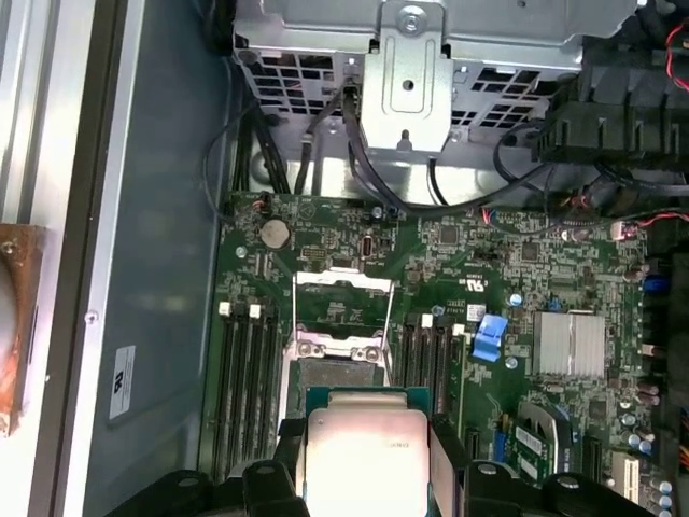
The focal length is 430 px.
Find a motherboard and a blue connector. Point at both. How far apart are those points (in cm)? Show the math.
Motherboard: pixel (340, 291), depth ≈ 30.1 cm
Blue connector: pixel (493, 325), depth ≈ 29.1 cm
Offset in the image plane ≈ 10.7 cm
Depth offset = 30.1 − 29.1 = 1.0 cm
Total distance = √(offset in the image plane² + depth offset²) = √(10.7² + 1.0²) = 10.7 cm
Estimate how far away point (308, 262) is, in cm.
30.3
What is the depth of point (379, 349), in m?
0.291
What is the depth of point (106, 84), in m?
0.158
